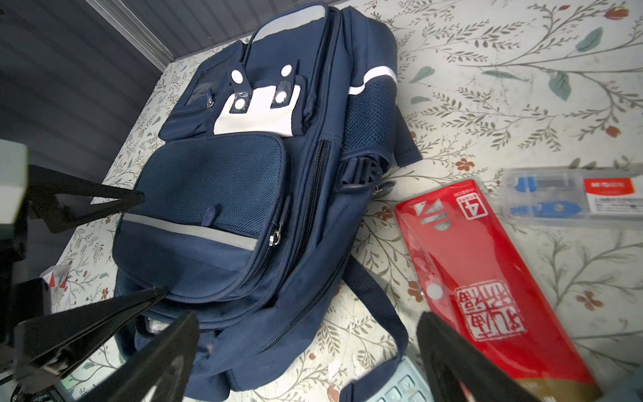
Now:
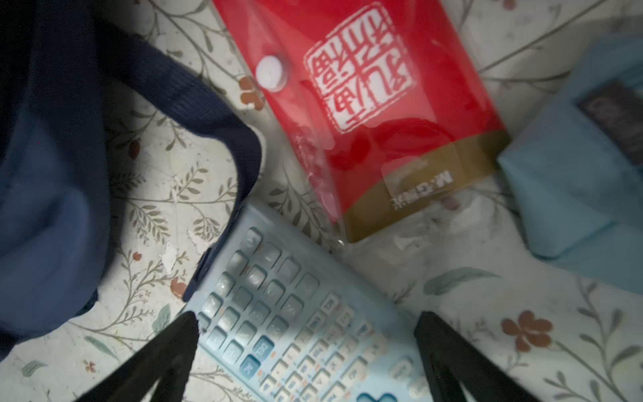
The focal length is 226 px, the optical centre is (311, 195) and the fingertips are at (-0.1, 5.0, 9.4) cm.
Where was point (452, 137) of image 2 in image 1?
[555, 375]
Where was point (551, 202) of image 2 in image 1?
out of view
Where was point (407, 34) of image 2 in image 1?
[520, 302]
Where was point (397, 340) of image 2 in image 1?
out of view
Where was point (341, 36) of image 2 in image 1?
[478, 288]
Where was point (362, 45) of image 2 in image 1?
[491, 297]
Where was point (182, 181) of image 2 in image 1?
[358, 321]
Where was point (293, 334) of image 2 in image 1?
out of view
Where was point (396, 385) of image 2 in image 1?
out of view
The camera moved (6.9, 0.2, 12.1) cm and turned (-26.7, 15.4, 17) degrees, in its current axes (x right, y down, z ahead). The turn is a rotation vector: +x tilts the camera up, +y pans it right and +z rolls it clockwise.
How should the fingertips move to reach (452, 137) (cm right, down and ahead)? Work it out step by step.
Match in image 1: (555, 375)
Lens distortion: small, but non-square pixels can throw off triangulation
Depth: about 9.1 cm
Right of the camera = (x - centre x) * depth / focal length = (452 - 311) * 9.1 / 226 = 5.7 cm
Down from the camera = (y - centre y) * depth / focal length = (137 - 195) * 9.1 / 226 = -2.3 cm
From the fingertips = (right, down, depth) - fingertips = (5.7, -2.3, 9.1) - (-0.1, 5.0, 9.4) = (5.8, -7.3, -0.3) cm
Would the fingertips close on that exact spot? no
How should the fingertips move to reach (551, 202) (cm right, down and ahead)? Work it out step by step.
Match in image 1: out of view, so can't triangulate
Depth: about 7.8 cm
Right of the camera = (x - centre x) * depth / focal length = (551 - 311) * 7.8 / 226 = 8.3 cm
Down from the camera = (y - centre y) * depth / focal length = (202 - 195) * 7.8 / 226 = 0.2 cm
From the fingertips = (right, down, depth) - fingertips = (8.3, 0.2, 7.8) - (-0.1, 5.0, 9.4) = (8.4, -4.8, -1.6) cm
Would the fingertips close on that exact spot? no
